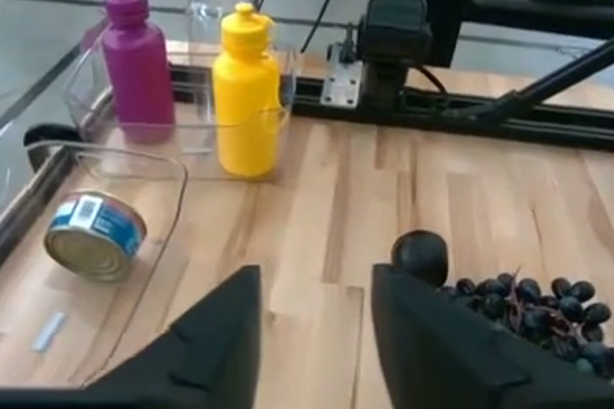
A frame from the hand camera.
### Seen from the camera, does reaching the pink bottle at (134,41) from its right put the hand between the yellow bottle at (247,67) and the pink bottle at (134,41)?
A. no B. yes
B

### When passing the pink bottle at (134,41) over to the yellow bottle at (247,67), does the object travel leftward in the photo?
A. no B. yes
A

